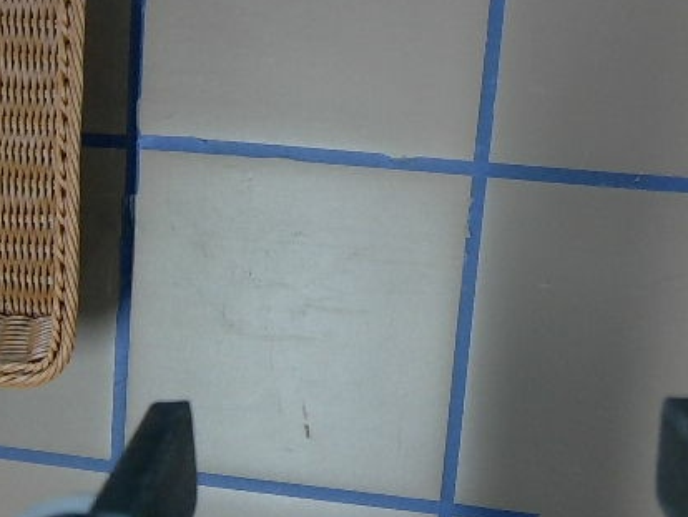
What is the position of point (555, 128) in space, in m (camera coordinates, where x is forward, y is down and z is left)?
(0.495, -0.084, -0.137)

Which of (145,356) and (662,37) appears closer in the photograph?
(662,37)

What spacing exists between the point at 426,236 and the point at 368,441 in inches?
5.85

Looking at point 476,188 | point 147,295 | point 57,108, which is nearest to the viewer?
point 57,108

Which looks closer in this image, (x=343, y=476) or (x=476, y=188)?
(x=476, y=188)

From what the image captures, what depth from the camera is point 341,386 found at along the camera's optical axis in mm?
540

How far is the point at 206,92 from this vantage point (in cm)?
52.1

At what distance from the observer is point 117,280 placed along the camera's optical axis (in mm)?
550

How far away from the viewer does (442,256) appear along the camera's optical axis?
1.697 ft

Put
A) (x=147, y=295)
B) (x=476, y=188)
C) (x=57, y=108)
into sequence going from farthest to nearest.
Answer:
(x=147, y=295) > (x=476, y=188) > (x=57, y=108)

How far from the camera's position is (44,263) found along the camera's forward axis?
543mm

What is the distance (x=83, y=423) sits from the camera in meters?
0.570

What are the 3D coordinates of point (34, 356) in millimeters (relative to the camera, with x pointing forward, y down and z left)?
(508, 63, 199)

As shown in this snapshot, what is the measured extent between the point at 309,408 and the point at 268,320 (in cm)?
6.8

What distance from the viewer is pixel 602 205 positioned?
0.498m

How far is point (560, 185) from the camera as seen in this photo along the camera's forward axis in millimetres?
500

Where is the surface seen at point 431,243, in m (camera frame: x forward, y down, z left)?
(0.517, -0.010, -0.058)

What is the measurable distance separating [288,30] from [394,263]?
0.169m

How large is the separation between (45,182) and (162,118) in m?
0.091

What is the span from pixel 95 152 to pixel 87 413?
0.187 metres

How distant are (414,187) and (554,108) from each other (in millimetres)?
103

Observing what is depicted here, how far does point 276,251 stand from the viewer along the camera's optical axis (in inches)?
20.93
